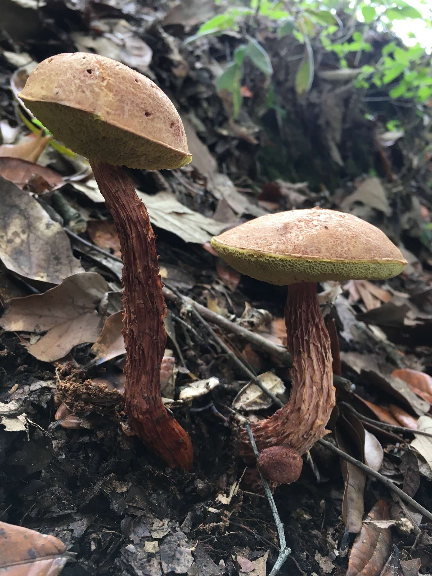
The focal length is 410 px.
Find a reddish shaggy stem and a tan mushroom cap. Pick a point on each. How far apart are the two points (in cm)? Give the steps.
Reddish shaggy stem: pixel (142, 319), depth ≈ 16.8 cm
Tan mushroom cap: pixel (310, 249), depth ≈ 16.0 cm
Difference in the image plane ≈ 7.3 cm
Depth difference = 16.8 - 16.0 = 0.8 cm
Total distance = sqrt(difference in the image plane^2 + depth difference^2) = sqrt(7.3^2 + 0.8^2) = 7.3 cm
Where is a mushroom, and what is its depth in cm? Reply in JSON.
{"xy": [114, 141], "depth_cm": 13.8}
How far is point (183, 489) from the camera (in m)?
0.182
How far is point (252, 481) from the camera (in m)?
0.193
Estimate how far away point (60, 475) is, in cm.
16.3
